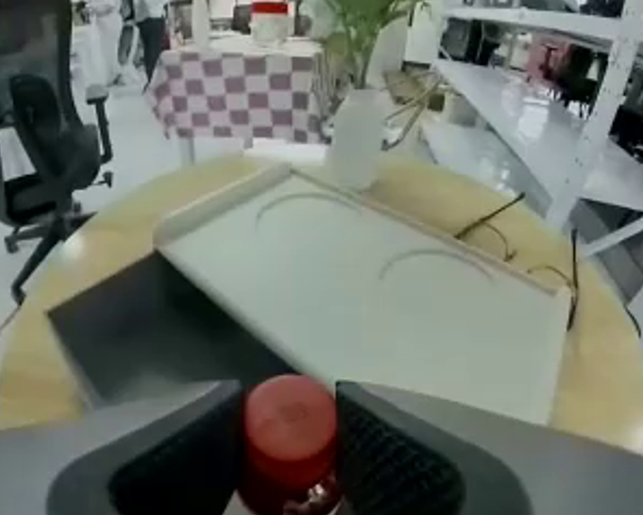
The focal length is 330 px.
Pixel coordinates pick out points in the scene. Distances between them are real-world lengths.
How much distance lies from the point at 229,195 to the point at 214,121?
1156 millimetres

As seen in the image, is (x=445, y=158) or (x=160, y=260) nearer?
(x=160, y=260)

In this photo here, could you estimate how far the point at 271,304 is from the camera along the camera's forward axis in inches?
7.11

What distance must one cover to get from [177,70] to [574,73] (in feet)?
9.173

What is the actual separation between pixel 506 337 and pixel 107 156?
4.577 feet

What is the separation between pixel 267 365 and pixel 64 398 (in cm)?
16.1

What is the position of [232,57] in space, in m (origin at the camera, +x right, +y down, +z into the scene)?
(-0.321, -0.728, 1.038)

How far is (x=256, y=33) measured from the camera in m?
1.339

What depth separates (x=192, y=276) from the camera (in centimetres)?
19.1

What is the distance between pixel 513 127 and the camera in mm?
1118

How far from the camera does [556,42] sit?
2.076m

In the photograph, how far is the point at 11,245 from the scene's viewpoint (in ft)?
3.884

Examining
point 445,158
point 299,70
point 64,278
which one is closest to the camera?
point 64,278

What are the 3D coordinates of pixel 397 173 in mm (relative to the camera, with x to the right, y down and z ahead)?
(110, -118, 455)

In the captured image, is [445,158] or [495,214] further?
[445,158]

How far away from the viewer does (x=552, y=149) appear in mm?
989

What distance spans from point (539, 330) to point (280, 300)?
0.485 feet

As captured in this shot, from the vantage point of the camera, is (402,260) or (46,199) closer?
(402,260)

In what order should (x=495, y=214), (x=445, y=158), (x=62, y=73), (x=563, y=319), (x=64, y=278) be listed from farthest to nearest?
(x=445, y=158), (x=62, y=73), (x=495, y=214), (x=64, y=278), (x=563, y=319)

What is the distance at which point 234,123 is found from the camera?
1212 mm

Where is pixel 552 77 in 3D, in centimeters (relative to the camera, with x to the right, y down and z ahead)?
(196.5, -143.1, 221.3)

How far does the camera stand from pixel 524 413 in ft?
0.442

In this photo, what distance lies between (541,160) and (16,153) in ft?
5.297
